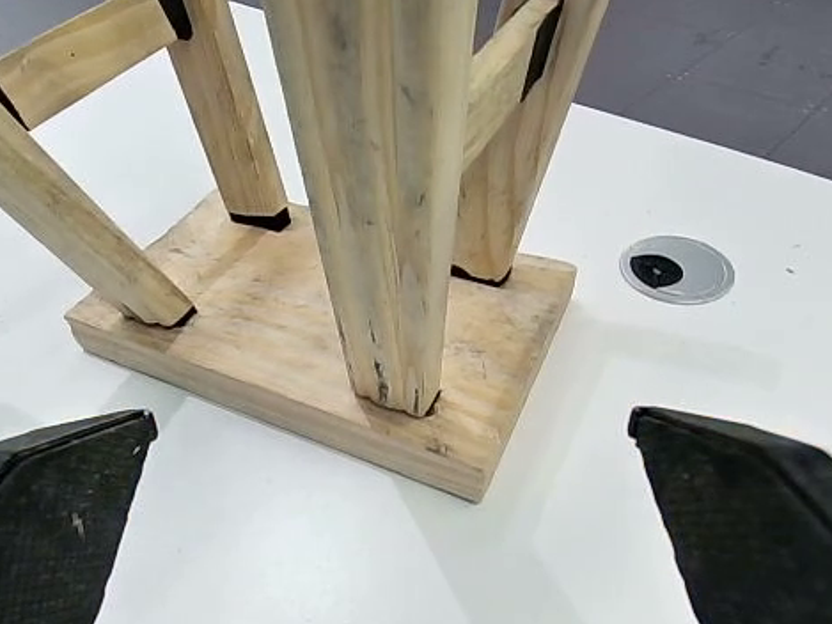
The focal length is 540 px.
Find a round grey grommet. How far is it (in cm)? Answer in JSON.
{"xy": [676, 268], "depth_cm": 30.7}
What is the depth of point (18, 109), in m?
0.200
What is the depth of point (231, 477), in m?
0.243
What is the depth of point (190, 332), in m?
0.268
